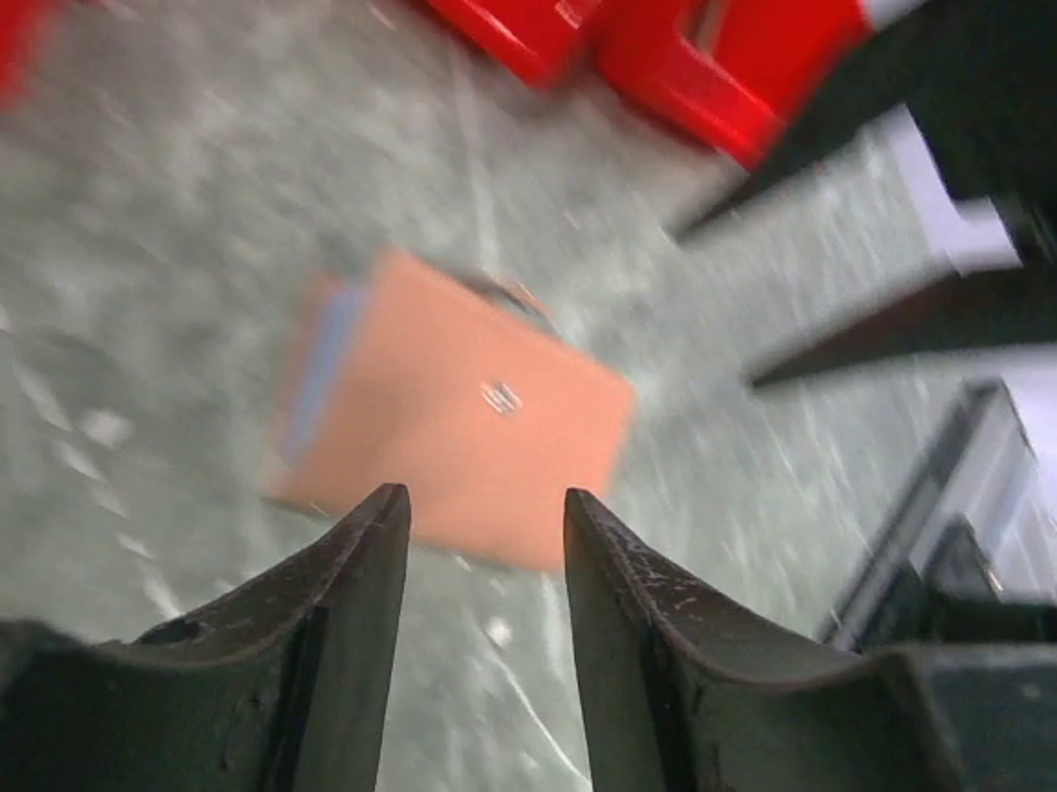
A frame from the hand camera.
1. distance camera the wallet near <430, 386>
around 21 centimeters
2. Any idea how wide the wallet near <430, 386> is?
around 11 centimeters
